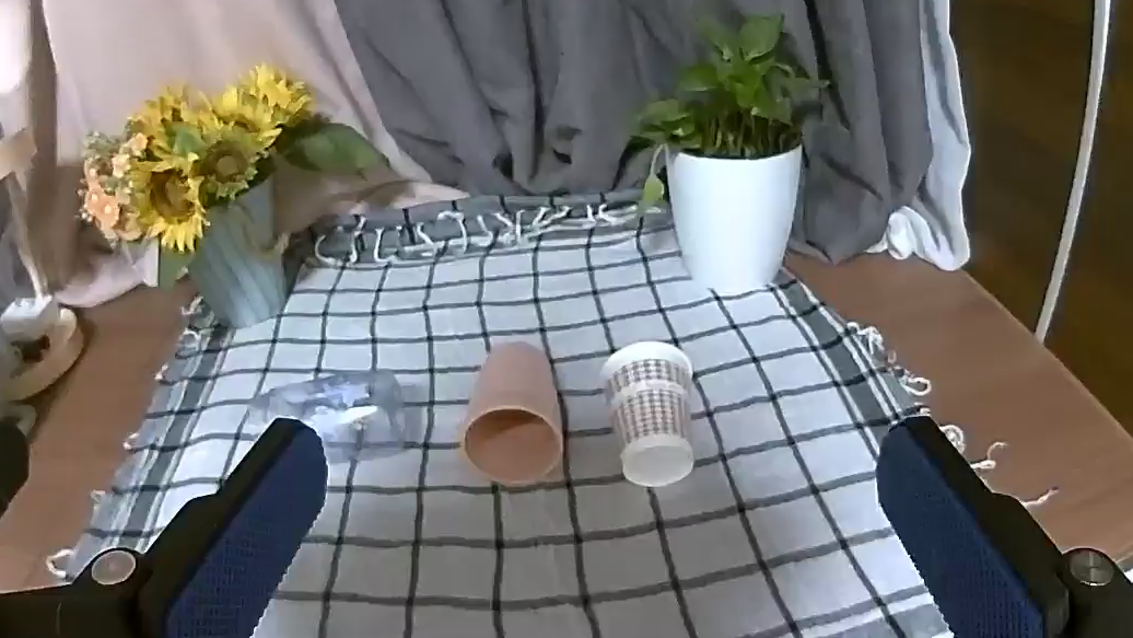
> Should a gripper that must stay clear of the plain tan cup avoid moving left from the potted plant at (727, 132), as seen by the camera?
Yes
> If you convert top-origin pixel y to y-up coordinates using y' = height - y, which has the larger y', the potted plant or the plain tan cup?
The potted plant
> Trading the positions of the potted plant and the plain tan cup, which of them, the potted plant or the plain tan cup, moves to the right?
The plain tan cup
